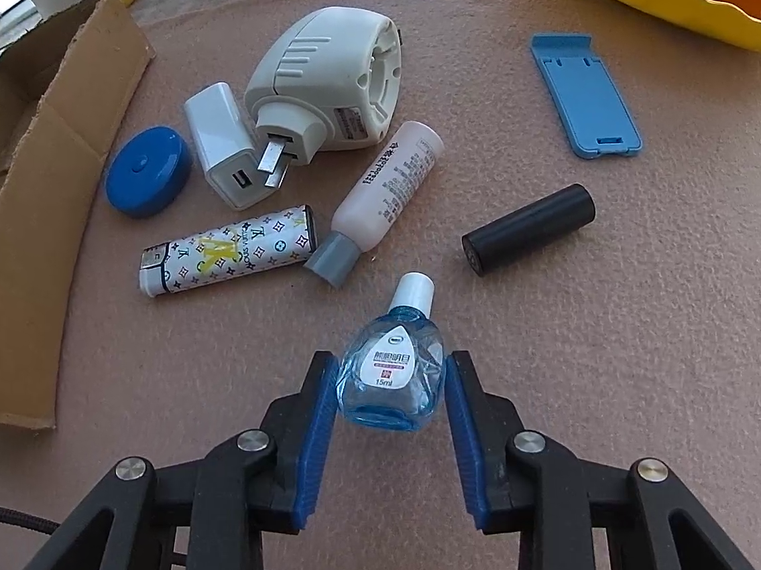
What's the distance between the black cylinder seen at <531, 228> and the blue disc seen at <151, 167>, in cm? around 17.4 cm
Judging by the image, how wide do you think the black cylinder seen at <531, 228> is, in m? around 0.016 m
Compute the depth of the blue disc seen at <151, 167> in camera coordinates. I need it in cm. around 17.6 cm
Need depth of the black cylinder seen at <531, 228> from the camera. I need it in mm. around 143 mm
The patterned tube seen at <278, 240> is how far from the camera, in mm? around 155 mm
